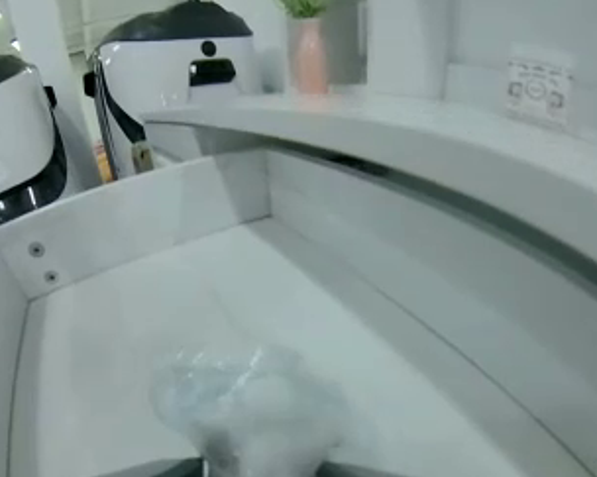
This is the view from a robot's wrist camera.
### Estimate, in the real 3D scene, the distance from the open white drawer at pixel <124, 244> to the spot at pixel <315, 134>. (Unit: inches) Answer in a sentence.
The distance is about 8.9 inches.

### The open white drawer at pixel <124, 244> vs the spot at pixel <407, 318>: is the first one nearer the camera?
no

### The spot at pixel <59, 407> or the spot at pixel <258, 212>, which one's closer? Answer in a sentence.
The spot at pixel <59, 407> is closer.

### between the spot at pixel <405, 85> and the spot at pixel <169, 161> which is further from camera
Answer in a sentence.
The spot at pixel <405, 85> sits farther back.

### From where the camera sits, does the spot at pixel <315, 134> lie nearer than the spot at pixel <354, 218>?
yes

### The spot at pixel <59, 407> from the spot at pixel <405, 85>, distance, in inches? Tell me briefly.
Just about 27.4 inches.

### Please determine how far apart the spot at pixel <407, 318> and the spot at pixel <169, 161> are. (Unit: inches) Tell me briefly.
Around 16.8 inches, point to point.

